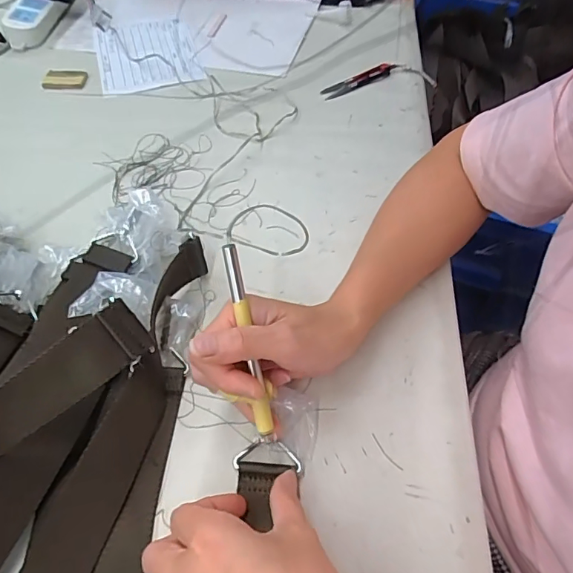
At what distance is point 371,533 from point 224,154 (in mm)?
413

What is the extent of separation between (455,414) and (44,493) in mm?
289

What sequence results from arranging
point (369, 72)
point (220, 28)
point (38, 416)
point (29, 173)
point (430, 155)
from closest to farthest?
point (38, 416) → point (430, 155) → point (29, 173) → point (369, 72) → point (220, 28)

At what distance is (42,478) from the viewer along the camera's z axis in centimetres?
31.5

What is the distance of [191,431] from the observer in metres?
0.352

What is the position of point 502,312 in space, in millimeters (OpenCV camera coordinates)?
(432, 51, 946)

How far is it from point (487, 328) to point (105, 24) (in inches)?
34.44

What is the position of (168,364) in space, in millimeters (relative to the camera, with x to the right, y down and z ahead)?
(-94, 63, 381)

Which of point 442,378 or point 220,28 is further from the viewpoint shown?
point 220,28

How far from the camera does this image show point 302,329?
30.1cm

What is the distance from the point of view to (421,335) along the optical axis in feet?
1.278

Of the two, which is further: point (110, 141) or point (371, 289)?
point (110, 141)

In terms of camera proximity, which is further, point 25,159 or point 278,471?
point 25,159

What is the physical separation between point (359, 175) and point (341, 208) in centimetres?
5.7

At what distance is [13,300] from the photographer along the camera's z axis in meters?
0.399

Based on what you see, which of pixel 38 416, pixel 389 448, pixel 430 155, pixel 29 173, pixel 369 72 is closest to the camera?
pixel 38 416

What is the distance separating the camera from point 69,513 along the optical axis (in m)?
0.310

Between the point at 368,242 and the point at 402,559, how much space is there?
0.231 metres

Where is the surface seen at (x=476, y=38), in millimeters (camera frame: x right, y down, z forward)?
(468, -613, 1170)

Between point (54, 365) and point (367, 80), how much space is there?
54.9 cm

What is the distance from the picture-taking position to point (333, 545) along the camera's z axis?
0.298m

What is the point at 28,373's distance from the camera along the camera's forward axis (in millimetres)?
298

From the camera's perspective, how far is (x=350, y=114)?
60.6cm
